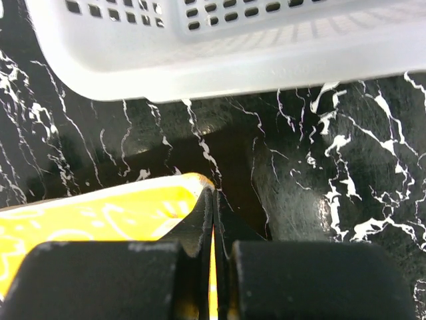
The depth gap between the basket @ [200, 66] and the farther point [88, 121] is 6.3 in.
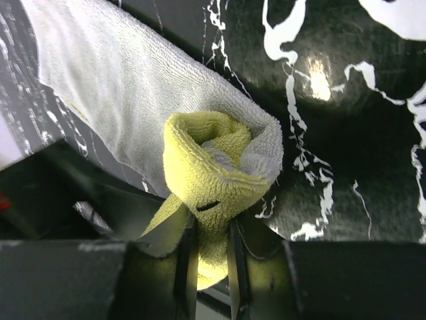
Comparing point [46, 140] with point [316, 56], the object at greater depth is point [46, 140].
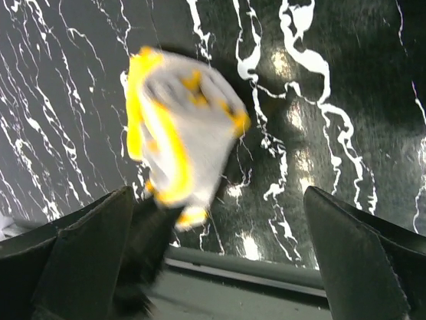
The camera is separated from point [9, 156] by 20.3 in.
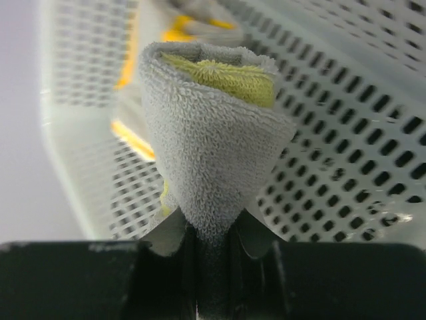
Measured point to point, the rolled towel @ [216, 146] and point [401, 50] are 4.3 in apart.
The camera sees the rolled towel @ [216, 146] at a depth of 3.2 in.
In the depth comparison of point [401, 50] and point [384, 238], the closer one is point [401, 50].
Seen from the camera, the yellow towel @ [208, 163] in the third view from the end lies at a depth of 4.1 in.
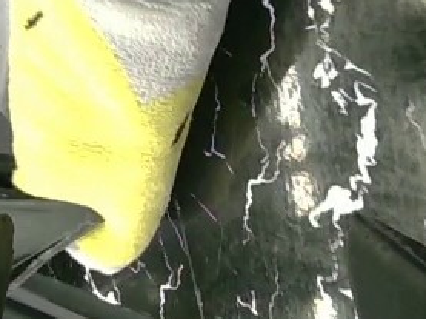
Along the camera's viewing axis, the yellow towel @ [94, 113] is 7.1 in out.
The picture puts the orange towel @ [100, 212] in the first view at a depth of 8.3 in.
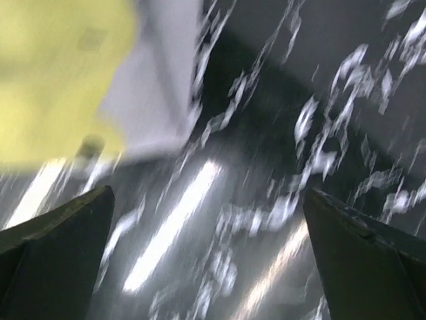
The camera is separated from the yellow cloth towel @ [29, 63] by 7.2 in.
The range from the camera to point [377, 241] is 3.5 in.
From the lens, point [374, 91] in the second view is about 3.9 in away.
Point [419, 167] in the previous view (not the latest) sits 6.6 in from the camera.
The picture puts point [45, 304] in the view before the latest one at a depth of 15.1 in.
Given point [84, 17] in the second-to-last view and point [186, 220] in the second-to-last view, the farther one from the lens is point [186, 220] in the second-to-last view.
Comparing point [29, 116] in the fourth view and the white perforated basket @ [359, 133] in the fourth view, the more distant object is point [29, 116] in the fourth view.
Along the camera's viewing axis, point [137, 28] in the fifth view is 6.3 in out.
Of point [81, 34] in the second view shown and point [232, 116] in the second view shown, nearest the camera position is point [232, 116] in the second view shown.
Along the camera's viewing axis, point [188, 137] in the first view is 9.7 in out.
